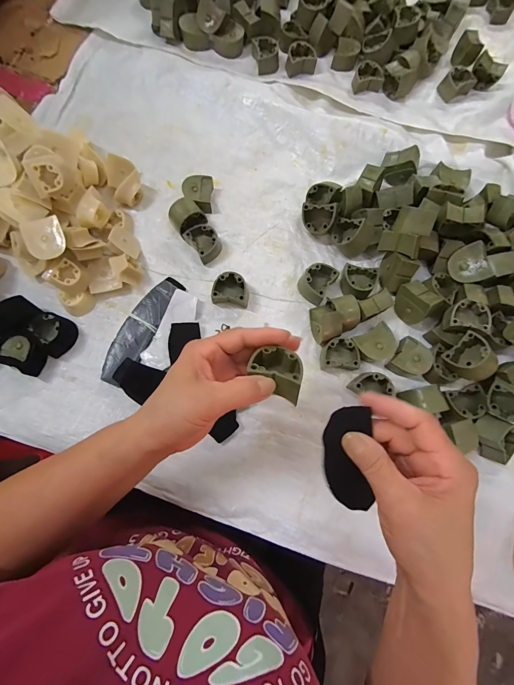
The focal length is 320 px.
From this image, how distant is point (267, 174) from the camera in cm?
48.7

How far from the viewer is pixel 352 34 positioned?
535 millimetres

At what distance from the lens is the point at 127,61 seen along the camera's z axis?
527 mm

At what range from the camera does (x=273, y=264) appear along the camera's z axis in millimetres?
449

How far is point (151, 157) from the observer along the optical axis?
48.6 cm

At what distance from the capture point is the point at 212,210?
0.47 metres

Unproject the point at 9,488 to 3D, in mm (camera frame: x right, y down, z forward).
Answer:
(-198, 117, 254)

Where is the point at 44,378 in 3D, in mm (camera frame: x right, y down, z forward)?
(-269, 46, 401)

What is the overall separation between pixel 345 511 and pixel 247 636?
0.18 m

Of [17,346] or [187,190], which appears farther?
[187,190]

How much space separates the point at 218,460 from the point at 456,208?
42.7 cm

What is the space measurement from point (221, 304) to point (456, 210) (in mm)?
320

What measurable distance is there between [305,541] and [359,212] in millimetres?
412

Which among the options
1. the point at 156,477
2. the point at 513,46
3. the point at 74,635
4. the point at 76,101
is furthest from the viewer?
the point at 513,46

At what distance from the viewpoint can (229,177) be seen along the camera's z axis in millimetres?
489

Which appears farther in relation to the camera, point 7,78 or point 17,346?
point 7,78

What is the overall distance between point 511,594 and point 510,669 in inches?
37.83

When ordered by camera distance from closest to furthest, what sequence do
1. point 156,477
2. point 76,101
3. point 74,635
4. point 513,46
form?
point 74,635 → point 156,477 → point 76,101 → point 513,46

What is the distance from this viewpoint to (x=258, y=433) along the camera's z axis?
38.1 centimetres

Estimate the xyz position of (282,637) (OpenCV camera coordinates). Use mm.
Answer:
(17, 195, 209)

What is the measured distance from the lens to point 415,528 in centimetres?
19.9

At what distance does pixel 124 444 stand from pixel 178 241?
12.37 inches

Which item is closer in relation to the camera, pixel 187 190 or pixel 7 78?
pixel 187 190
